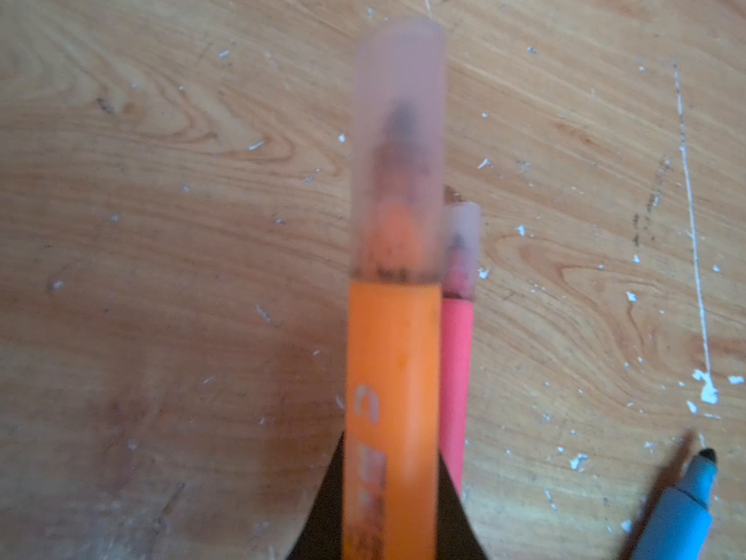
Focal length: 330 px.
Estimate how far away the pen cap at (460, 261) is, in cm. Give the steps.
Physical size ≈ 3.5 cm
Endpoints: (460, 298), (462, 202)
Apparent size = √((462 - 460)² + (298 - 202)²) = 96 px
Distance from the camera = focal length × physical size / apparent size = 330 × 3.5 / 96 = 12.0 cm
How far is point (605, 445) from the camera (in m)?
0.139
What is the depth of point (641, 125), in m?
0.180
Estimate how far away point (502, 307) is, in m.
0.138
